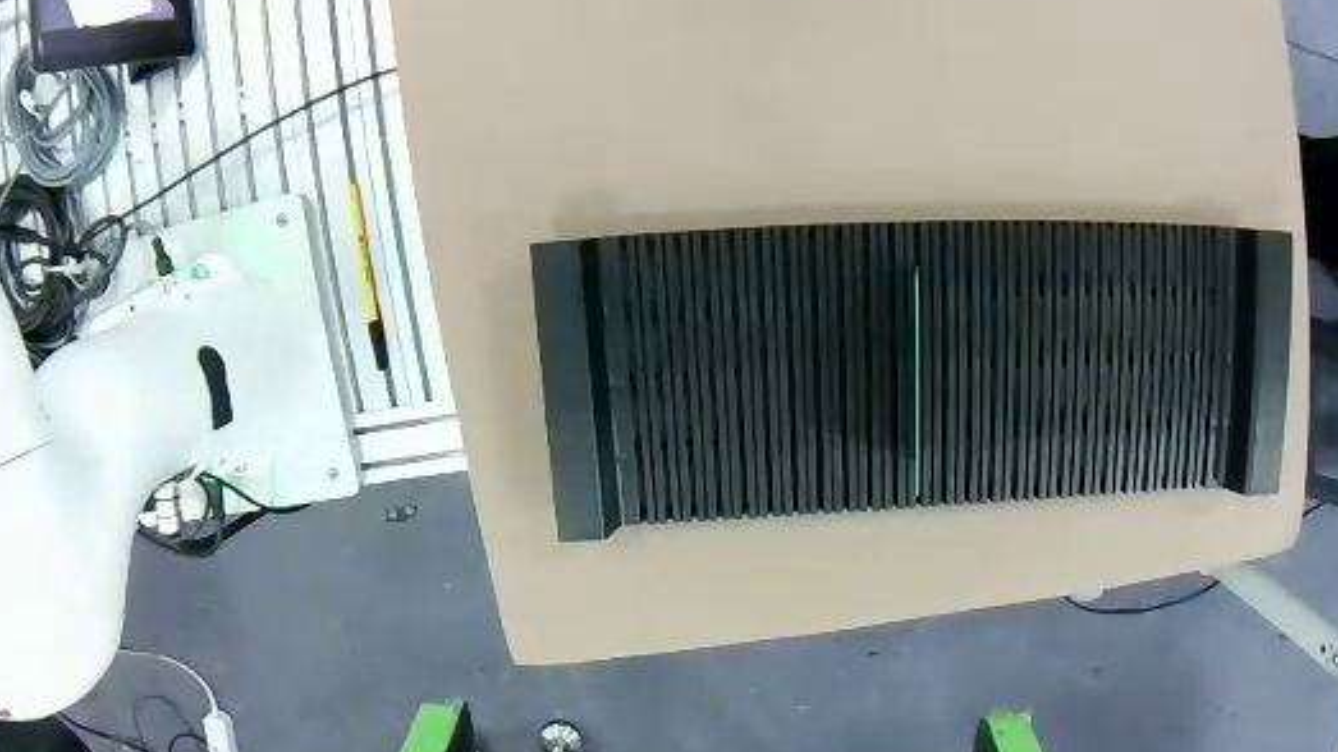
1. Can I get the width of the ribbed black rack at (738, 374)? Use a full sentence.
Width-wise, the ribbed black rack at (738, 374) comes in at 17.6 cm.
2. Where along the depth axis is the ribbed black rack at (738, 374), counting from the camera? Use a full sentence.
The camera is separated from the ribbed black rack at (738, 374) by 54.8 cm.
